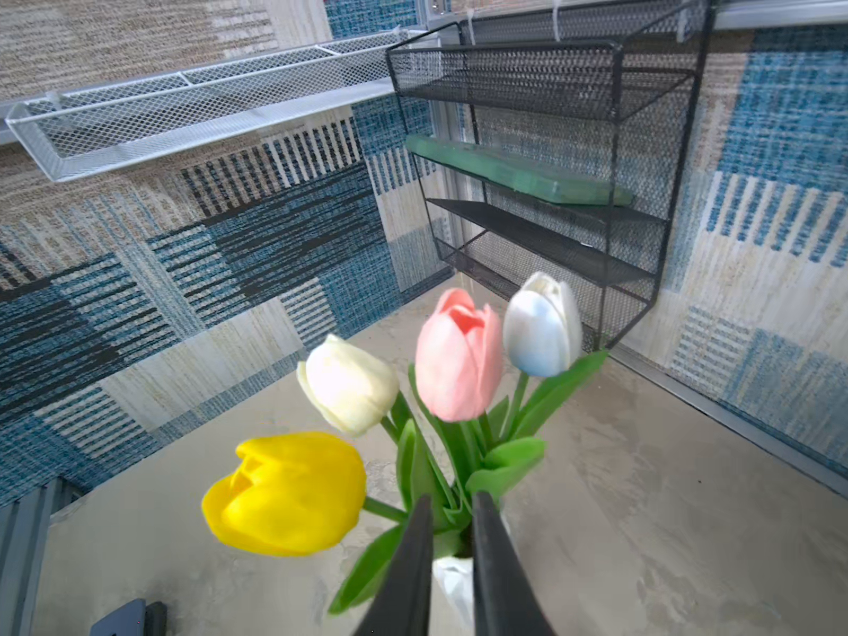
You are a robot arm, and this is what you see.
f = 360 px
axial distance tip to the pink tulip = 1.5 in
the bloom @ (284, 509) side relative to gripper (left/right) = Left
Image vertical correction to aim the jaws at the white vase = Down
TCP centering move for the pink tulip = Right by 0.1 in / up by 1.2 in
approach-axis distance from the gripper tips to the white vase = 2.5 in
